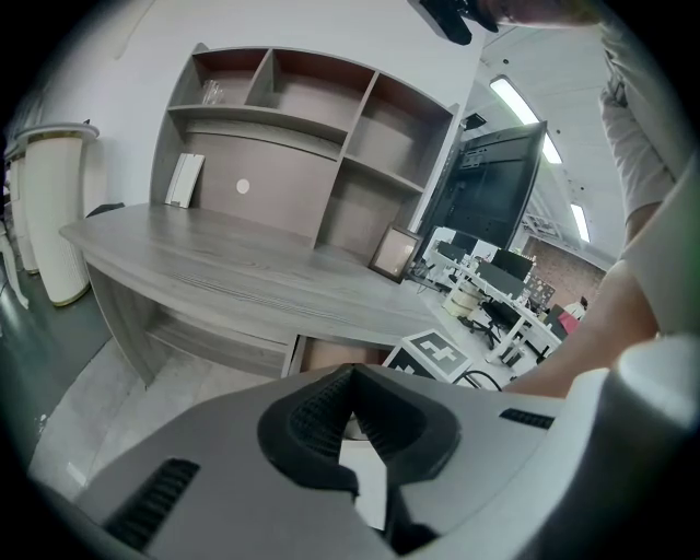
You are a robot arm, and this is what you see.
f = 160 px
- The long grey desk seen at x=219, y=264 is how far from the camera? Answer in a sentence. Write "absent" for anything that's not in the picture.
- The range from the camera to the long grey desk seen at x=219, y=264 is 9.4 inches.
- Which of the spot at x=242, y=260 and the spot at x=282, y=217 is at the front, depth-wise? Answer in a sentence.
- Of the spot at x=242, y=260 and the spot at x=282, y=217, the shallower in depth is the spot at x=242, y=260.
